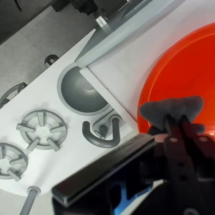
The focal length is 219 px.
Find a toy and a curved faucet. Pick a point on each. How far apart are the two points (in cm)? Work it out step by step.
Toy: at (170, 107), depth ≈ 17.3 cm
Curved faucet: at (102, 140), depth ≈ 51.2 cm
Offset across the image ≈ 13.5 cm
Depth offset = 51.2 - 17.3 = 33.9 cm
Total distance = √(offset across the image² + depth offset²) = √(13.5² + 33.9²) = 36.5 cm
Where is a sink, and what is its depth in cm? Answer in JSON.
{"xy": [83, 88], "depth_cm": 64.7}
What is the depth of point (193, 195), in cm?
7.6
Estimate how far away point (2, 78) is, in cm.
99.0
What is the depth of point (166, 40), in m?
0.22
